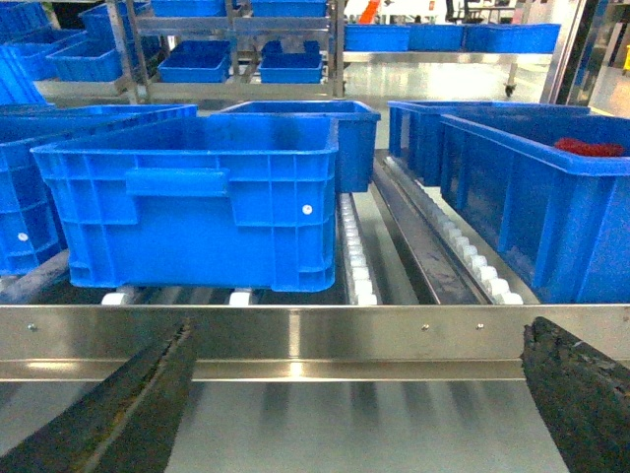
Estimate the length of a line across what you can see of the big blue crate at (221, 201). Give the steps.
Real size ~ 30.3 cm
Endpoints: (54, 198), (334, 204)
Apparent size = sqrt((334 - 54)**2 + (204 - 198)**2) = 280 px
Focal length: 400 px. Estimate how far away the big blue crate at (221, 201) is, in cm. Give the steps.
Depth = focal length * real size / apparent size = 400 * 30.3 / 280 = 43.3 cm
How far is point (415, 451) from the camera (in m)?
0.66
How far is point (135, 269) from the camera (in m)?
0.45
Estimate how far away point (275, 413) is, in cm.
72.5
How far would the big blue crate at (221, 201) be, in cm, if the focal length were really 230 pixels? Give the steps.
Depth = focal length * real size / apparent size = 230 * 30.3 / 280 = 24.9 cm
